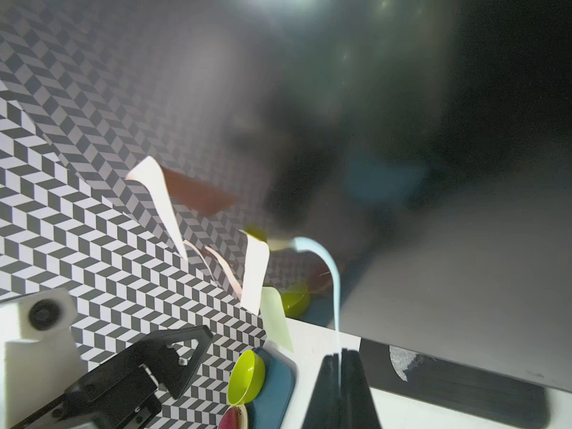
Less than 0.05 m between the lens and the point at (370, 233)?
No.
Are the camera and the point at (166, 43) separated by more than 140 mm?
No.
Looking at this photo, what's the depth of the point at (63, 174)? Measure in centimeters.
54.5 cm.
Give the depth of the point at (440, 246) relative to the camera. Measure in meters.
0.076 m.
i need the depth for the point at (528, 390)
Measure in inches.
8.4 in.
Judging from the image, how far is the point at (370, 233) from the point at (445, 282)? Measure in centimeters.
3.5 cm.
